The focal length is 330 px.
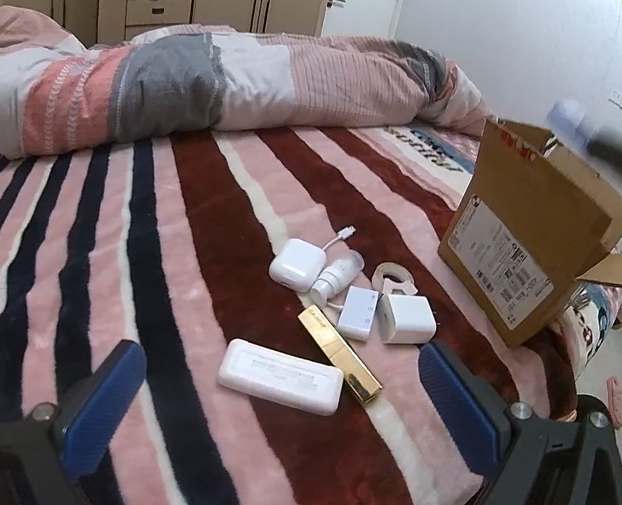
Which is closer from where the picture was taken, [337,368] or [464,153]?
[337,368]

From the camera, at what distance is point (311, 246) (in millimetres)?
315

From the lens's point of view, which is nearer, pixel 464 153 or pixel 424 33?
pixel 464 153

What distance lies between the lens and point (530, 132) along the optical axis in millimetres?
280

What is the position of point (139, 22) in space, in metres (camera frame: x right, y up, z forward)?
(-0.985, 1.377, 1.369)

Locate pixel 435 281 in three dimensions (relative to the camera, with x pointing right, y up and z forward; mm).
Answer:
(135, -31, 332)

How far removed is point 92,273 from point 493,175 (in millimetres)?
385

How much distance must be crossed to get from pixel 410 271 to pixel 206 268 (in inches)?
8.16

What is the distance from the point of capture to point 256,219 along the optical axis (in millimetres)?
347

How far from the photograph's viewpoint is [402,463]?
189 millimetres

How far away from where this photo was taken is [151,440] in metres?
0.163

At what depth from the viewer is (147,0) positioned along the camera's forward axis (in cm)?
128.8

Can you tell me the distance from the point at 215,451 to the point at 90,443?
0.132m

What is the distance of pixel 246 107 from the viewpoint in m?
0.505

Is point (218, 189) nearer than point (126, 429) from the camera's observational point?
No

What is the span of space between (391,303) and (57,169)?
19.40 inches

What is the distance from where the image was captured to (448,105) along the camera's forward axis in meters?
0.793

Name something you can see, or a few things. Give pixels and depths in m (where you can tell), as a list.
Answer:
- white earbud case (295,265): 0.292 m
- white power bank (281,376): 0.209 m
- white charger cube (406,319): 0.261 m
- holder (565,116)
- rolled duvet (178,90): 0.434 m
- tape roll (395,276): 0.322 m
